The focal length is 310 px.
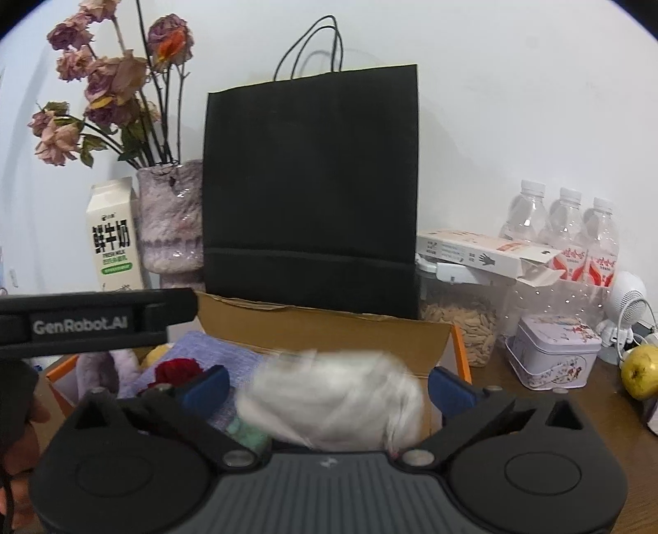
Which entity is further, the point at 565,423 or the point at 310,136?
the point at 310,136

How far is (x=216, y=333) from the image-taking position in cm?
38.0

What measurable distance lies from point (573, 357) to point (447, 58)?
0.40 meters

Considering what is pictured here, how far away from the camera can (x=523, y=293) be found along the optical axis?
1.083ft

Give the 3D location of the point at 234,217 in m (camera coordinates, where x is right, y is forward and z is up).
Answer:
(-0.110, 0.332, 0.091)

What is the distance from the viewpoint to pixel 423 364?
1.013ft

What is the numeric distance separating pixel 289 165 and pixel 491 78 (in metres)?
0.30

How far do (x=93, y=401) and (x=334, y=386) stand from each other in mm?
86

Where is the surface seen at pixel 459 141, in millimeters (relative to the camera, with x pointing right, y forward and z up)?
(167, 335, 201)

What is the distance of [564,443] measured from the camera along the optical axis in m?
0.05

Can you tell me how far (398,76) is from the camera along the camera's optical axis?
22.5 cm

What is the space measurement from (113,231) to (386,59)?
439 mm

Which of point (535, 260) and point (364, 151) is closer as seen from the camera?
point (535, 260)

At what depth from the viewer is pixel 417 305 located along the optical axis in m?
0.32

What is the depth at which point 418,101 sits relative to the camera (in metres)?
0.23

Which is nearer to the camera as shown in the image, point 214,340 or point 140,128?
point 214,340

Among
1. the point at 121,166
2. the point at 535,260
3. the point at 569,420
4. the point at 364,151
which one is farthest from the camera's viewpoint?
the point at 121,166

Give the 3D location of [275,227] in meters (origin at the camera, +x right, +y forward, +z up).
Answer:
(-0.060, 0.323, 0.074)

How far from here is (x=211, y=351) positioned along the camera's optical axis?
247mm

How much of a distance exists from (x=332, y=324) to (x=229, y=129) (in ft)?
0.82

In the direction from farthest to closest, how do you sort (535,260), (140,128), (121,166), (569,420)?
(121,166)
(140,128)
(535,260)
(569,420)

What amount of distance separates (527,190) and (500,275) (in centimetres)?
14.0

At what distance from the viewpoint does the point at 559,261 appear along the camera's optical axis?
30.5cm
